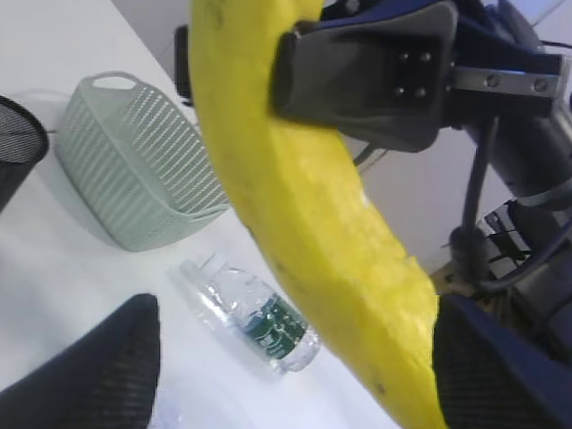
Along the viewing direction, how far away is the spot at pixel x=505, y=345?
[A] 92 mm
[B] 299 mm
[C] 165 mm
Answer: [A] 92 mm
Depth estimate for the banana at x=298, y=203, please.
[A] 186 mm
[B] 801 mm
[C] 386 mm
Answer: [A] 186 mm
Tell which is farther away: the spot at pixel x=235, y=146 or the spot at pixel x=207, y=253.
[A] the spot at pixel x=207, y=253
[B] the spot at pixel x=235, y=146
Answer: [A] the spot at pixel x=207, y=253
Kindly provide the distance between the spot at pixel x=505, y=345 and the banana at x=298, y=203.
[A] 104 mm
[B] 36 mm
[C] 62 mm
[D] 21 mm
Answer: [A] 104 mm
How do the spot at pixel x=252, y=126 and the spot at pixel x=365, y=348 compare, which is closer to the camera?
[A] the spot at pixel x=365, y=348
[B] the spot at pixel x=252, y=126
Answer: [B] the spot at pixel x=252, y=126
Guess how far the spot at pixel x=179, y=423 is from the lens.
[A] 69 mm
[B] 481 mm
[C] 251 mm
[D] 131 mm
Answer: [B] 481 mm
